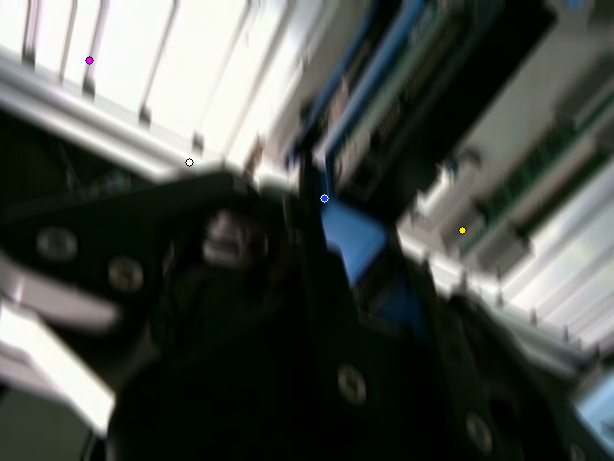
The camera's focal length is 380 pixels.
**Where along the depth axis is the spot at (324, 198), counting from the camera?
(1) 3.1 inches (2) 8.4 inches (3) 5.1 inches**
3

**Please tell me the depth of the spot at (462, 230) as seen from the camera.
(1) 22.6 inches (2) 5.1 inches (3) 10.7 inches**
3

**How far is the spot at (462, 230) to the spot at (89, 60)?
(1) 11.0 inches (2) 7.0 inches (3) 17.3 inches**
1

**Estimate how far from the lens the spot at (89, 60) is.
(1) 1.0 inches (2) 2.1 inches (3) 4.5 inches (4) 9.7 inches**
4

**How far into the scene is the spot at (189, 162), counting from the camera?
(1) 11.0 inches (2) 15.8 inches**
1

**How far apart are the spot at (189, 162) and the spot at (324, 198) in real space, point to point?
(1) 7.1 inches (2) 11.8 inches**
1

